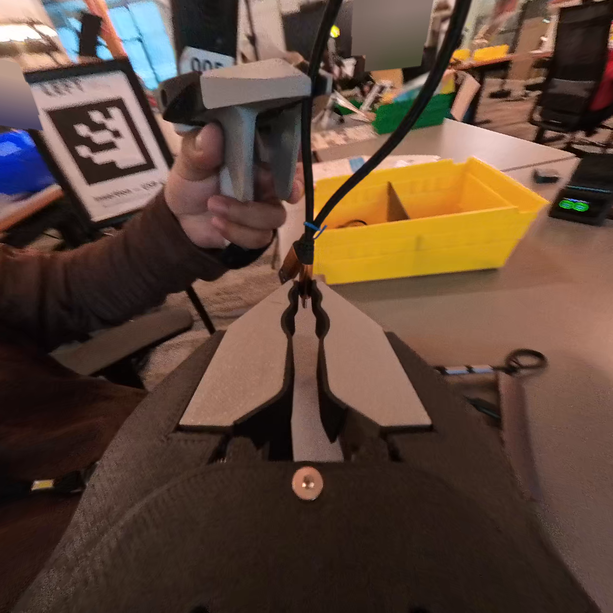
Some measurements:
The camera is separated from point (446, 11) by 2.70 m.
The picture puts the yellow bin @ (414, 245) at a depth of 0.35 m.
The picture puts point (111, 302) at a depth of 0.32 m.
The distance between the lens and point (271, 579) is 0.04 m.
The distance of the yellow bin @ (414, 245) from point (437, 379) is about 0.32 m.
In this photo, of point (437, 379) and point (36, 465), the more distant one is point (36, 465).
